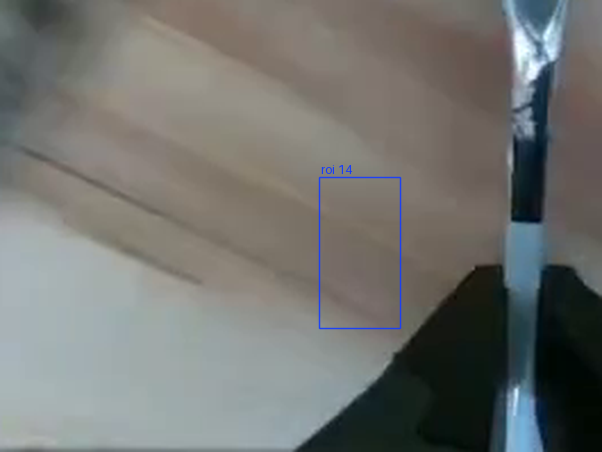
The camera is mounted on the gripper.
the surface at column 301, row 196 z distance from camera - 11.9 centimeters
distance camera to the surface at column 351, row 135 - 11.4 centimeters
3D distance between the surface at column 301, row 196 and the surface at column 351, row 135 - 1.3 centimeters
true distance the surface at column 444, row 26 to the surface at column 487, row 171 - 2.3 centimeters
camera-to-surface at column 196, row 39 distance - 11.6 centimeters
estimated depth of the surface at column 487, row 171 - 11.1 centimeters
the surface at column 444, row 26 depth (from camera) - 10.6 centimeters
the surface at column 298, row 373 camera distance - 12.8 centimeters
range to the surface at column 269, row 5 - 11.2 centimeters
